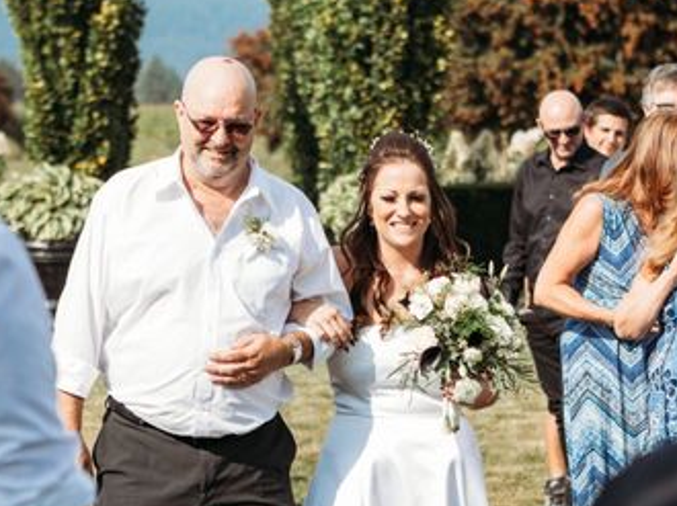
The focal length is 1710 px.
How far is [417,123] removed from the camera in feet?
80.0

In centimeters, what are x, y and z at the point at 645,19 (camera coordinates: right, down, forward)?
(628, -479, 3503)

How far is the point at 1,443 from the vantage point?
2.74 meters

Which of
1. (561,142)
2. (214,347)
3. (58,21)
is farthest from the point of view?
(58,21)

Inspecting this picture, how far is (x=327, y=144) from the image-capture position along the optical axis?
24730 millimetres

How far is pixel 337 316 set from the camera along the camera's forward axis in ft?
19.7

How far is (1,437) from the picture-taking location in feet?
8.98

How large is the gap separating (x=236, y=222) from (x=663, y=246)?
1551 mm

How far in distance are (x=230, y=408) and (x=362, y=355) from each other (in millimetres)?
629

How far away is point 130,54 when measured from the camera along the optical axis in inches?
929

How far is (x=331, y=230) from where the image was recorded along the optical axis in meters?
23.4

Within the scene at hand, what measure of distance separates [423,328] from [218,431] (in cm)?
85

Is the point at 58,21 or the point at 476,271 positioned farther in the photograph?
the point at 58,21

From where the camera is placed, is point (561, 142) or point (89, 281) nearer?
point (89, 281)

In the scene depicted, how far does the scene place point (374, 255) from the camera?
6466 mm

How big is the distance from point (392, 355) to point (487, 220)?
20.2m

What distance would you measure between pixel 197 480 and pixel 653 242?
1871mm

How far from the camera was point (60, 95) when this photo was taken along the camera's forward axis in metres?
23.2

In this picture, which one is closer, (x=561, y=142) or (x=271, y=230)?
(x=271, y=230)

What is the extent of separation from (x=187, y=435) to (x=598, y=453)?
1.65 m

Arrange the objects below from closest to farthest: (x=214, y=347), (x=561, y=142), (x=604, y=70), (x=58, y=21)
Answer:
1. (x=214, y=347)
2. (x=561, y=142)
3. (x=58, y=21)
4. (x=604, y=70)

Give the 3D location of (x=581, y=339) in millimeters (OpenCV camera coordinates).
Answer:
(938, 332, 6580)

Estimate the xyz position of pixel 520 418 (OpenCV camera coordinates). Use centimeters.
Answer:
(151, 139, 1422)
